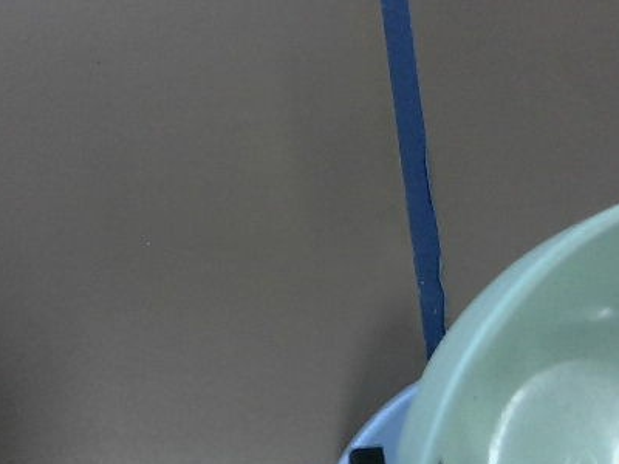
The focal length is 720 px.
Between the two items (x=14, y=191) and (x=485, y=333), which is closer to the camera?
(x=485, y=333)

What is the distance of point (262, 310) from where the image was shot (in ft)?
0.826

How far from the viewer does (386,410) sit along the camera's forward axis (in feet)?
0.784

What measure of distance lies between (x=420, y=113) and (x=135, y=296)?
11.9 cm

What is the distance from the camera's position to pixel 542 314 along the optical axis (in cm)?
18.4

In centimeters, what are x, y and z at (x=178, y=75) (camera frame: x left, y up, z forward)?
(4.5, 5.5, 25.3)

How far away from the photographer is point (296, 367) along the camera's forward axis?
9.91 inches

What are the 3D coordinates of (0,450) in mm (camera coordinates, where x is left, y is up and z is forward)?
(103, -74, 246)

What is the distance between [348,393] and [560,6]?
6.32 inches

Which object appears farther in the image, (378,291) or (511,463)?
(378,291)

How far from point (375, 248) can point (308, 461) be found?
0.256ft

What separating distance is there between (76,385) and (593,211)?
0.633 ft

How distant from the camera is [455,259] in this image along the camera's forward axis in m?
0.256

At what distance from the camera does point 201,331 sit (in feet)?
0.822

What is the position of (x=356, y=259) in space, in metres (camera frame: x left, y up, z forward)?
(-0.017, -0.010, 0.254)

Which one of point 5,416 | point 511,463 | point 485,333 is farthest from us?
point 5,416

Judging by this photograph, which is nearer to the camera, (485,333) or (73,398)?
(485,333)

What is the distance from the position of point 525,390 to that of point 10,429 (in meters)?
0.169

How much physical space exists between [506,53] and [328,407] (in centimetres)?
14.3

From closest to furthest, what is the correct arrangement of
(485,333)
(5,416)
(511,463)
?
(485,333)
(511,463)
(5,416)

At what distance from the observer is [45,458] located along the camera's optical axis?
0.246 meters

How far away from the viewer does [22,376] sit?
247 millimetres

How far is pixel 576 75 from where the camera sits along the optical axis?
0.261m
